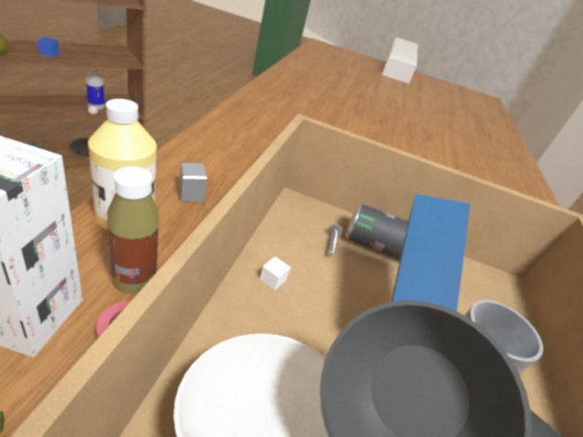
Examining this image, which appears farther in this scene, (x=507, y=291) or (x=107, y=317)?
(x=507, y=291)

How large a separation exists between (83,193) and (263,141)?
3.422ft

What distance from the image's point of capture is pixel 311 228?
0.539m

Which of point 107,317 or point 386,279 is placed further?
point 386,279

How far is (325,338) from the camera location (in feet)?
1.310

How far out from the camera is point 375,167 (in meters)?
0.541

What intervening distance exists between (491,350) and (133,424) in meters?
0.261

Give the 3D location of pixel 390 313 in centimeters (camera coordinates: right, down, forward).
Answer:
(6.6, 6.3, 25.6)

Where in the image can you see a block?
(192, 182)

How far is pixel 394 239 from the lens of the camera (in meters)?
0.499

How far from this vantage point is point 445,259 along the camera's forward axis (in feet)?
1.122

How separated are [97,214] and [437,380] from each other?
39.2cm

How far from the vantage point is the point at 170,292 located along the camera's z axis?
10.67 inches

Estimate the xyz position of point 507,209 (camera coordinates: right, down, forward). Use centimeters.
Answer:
(28.9, -1.2, 51.9)

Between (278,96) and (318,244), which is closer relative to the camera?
(318,244)

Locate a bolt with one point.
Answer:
(333, 234)

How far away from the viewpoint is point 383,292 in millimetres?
473

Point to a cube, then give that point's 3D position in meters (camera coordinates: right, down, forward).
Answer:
[274,273], at (-0.019, 0.061, 0.422)

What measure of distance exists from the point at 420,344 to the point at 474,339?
0.039 m

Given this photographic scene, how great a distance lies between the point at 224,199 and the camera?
0.347m
